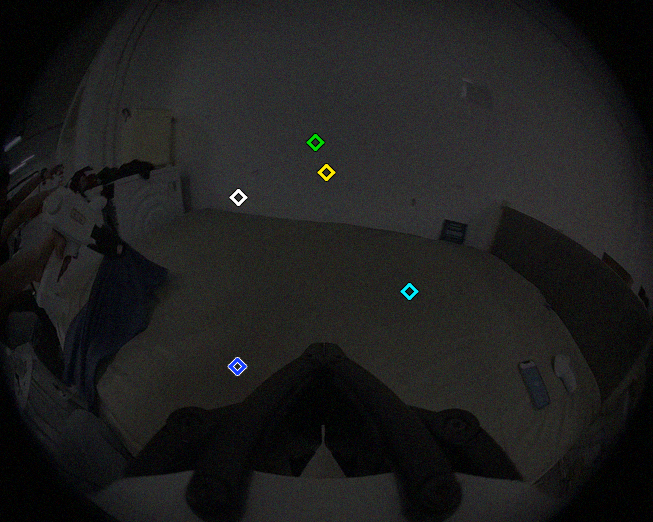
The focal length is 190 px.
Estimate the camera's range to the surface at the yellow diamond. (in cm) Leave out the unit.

100.8

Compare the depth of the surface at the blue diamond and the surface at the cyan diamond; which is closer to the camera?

surface at the blue diamond

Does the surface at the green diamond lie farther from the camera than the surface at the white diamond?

Nope.

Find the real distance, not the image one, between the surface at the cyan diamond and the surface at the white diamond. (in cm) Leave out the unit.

117.1

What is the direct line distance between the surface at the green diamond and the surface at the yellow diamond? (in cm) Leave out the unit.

18.2

